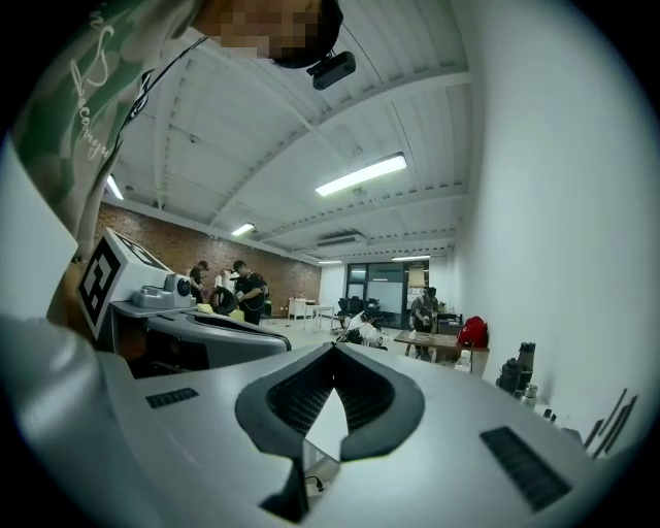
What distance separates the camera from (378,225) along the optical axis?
361.1 centimetres

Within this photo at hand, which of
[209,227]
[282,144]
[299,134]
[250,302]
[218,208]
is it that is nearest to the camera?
[299,134]

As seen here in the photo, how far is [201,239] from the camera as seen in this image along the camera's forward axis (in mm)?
3619

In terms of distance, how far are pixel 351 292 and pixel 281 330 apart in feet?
8.161

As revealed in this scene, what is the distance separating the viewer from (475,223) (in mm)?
1604

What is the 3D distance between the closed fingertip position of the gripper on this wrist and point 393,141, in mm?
2158

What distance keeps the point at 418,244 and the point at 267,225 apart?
4.460 meters

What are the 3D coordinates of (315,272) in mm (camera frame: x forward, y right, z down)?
(5939, -726, 178)

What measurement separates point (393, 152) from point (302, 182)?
1.441 meters

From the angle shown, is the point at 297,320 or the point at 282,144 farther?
the point at 297,320

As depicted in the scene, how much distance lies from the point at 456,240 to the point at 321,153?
3.778 meters

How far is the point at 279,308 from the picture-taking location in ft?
17.183

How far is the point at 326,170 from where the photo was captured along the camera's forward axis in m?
2.065

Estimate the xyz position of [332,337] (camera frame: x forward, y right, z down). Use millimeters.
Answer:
(3995, -39, 1869)

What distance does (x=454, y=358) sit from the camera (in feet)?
7.436

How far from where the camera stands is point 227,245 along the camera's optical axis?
13.800 ft

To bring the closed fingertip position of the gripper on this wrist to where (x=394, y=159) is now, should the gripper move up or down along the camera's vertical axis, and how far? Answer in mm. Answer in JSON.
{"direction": "up", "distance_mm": 1117}

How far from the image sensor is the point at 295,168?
2.040 meters

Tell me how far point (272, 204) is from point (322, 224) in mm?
1143

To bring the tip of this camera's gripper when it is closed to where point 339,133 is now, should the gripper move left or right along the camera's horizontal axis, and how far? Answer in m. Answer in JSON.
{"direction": "right", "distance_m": 0.072}

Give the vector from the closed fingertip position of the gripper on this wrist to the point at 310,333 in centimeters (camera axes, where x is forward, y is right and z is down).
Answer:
(402.2, -63.4, 176.4)

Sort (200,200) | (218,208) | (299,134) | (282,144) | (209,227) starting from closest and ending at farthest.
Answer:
(299,134) < (282,144) < (200,200) < (218,208) < (209,227)

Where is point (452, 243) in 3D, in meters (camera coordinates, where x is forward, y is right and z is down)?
(3.938, 3.474, -0.716)

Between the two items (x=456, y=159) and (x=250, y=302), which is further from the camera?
(x=250, y=302)

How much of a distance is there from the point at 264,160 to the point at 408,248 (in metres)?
4.560

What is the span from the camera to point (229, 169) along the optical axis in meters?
2.007

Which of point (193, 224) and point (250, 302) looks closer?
point (250, 302)
